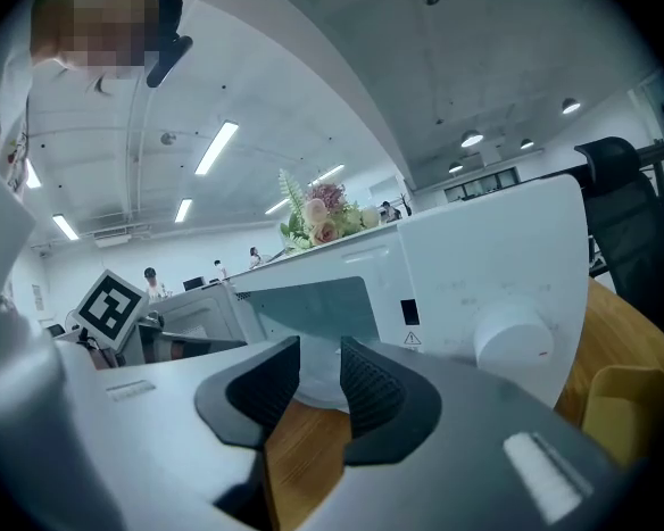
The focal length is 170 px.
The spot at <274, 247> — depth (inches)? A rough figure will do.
214 inches
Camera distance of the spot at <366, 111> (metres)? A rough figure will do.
1.31 metres
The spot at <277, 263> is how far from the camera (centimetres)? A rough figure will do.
20 centimetres
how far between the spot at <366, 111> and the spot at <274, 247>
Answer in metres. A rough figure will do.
4.80 metres
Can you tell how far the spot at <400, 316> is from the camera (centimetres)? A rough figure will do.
13 centimetres
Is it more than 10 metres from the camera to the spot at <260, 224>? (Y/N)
N
